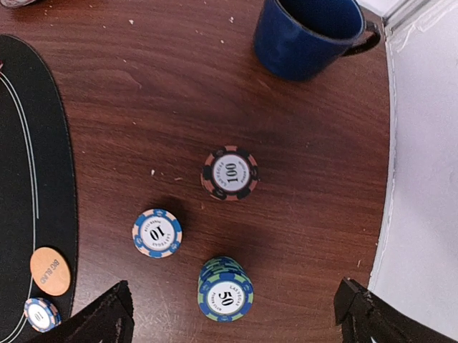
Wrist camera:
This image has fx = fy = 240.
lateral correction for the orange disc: Left.
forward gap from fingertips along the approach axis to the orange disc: 2.2 in.
